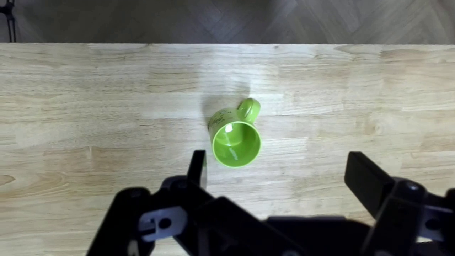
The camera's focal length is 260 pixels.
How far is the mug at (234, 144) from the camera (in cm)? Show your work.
True size ≈ 11.1 cm
Edge pixels: (234, 108), (235, 167)
Apparent size = √((235 − 234)² + (167 − 108)²) = 59 px
Depth = focal length × true size / apparent size = 260 × 11.1 / 59 = 48.9 cm
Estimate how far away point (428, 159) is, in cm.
61.9
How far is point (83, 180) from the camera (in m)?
0.526
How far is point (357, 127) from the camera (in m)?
0.567
